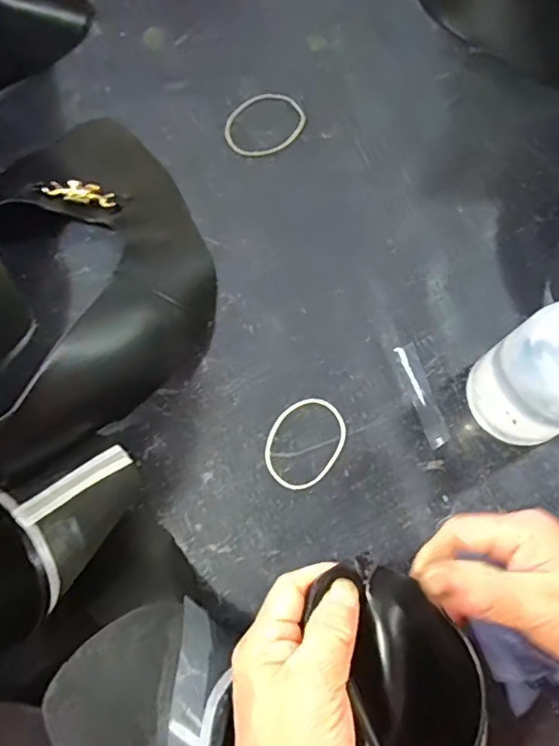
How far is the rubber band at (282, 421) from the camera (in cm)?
35.1
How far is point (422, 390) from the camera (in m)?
0.355
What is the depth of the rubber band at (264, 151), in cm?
41.9
